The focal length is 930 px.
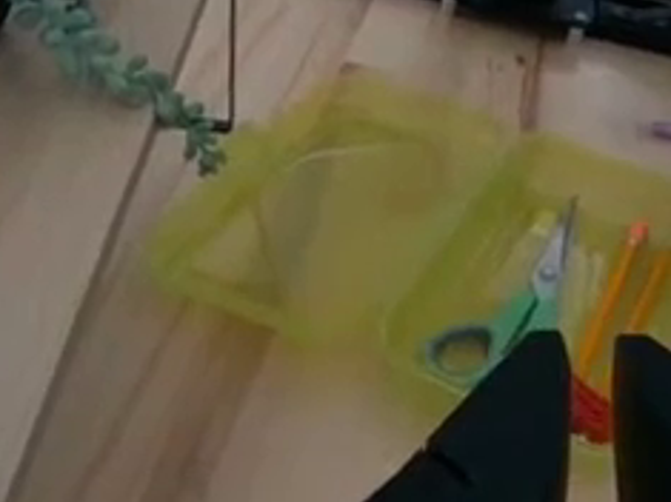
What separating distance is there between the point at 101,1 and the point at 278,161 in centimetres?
18.3

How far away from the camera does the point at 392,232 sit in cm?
56.4

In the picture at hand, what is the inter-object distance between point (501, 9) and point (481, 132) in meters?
0.183

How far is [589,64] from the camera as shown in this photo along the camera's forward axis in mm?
727

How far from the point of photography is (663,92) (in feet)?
2.318

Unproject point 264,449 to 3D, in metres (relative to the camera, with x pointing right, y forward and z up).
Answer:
(-0.031, 0.456, -0.094)

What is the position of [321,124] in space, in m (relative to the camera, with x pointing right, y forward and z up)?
(-0.007, 0.629, 0.085)

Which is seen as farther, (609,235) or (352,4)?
(352,4)

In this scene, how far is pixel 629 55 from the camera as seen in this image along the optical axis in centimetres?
74.5

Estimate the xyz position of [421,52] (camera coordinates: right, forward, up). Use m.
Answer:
(0.067, 0.714, 0.154)

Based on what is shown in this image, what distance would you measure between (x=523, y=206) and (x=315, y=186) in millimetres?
133

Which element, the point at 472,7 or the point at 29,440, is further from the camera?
the point at 472,7

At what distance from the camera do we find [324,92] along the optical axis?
0.651 m

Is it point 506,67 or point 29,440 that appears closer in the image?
point 29,440

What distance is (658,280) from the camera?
54.7cm

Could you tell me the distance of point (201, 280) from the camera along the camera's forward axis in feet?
1.713

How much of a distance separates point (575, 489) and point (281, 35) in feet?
1.371

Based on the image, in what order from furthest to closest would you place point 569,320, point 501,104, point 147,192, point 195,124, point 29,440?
1. point 501,104
2. point 147,192
3. point 569,320
4. point 195,124
5. point 29,440

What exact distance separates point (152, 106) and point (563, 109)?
0.375 m

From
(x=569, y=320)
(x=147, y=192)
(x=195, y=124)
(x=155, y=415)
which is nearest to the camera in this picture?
(x=195, y=124)

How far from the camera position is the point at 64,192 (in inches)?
13.89

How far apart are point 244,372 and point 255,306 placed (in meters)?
0.037

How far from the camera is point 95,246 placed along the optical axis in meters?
0.336
